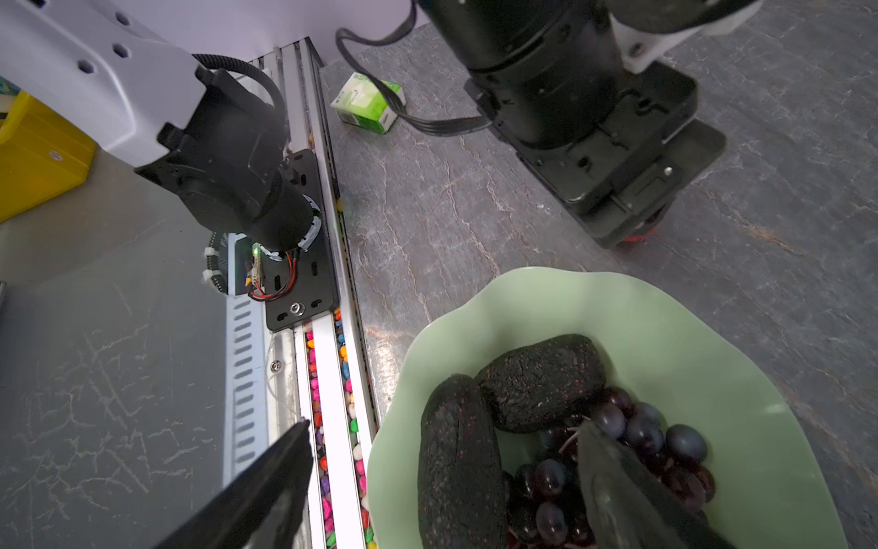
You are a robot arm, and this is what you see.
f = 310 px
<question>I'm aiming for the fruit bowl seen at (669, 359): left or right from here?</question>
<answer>Hmm, right.</answer>
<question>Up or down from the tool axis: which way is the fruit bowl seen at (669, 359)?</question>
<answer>Move down.</answer>
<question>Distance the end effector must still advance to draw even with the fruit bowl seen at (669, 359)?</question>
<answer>3.2 in more.</answer>
